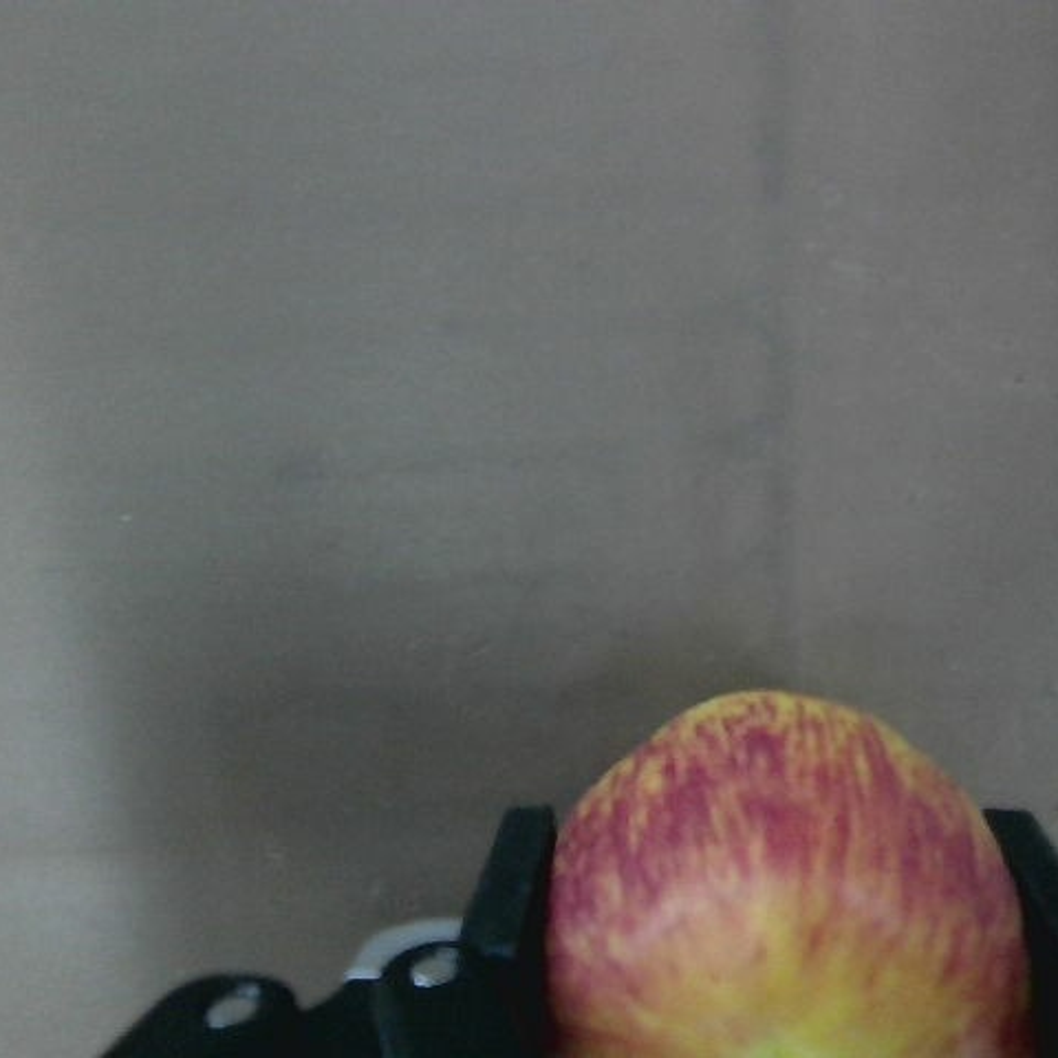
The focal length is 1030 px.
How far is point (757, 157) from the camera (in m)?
0.155
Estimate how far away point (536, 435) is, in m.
0.164
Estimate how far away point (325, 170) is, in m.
0.158
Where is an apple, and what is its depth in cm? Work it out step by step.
Position in the image: (781, 887)
Opposite edges: (554, 875), (1008, 875)
Size in pixels = 1008 - 554 = 454 px
True size ≈ 5.3 cm
Depth = focal length * true size / size in pixels = 1030 * 5.3 / 454 = 12.0 cm
